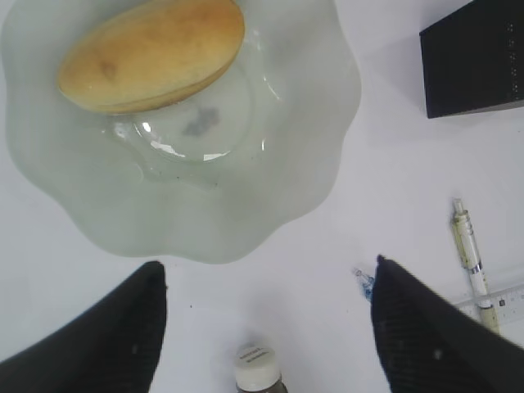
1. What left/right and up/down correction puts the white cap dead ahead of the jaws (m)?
0.007 left; 0.147 down
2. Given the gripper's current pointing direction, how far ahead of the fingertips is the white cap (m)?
0.111
